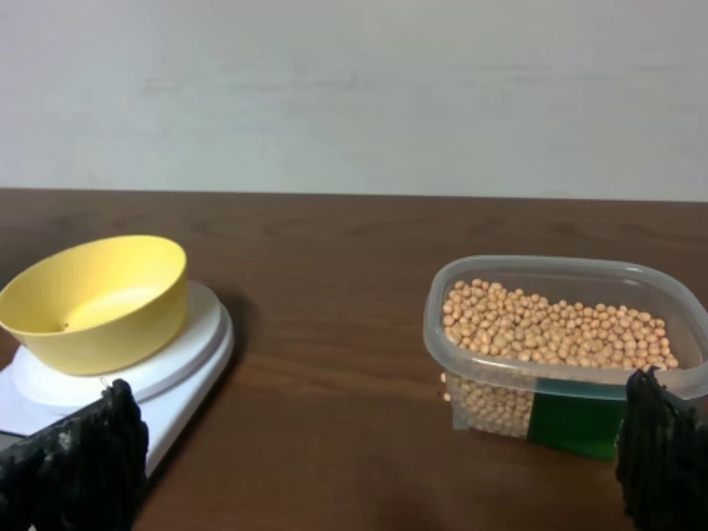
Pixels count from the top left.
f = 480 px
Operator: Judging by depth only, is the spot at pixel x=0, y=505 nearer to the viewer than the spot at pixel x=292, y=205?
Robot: Yes
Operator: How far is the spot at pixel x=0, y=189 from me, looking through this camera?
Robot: 780 mm
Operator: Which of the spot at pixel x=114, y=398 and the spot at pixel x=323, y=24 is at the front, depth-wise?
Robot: The spot at pixel x=114, y=398
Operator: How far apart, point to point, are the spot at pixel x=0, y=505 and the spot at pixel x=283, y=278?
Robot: 413 mm
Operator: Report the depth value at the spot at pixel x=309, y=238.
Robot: 542 mm
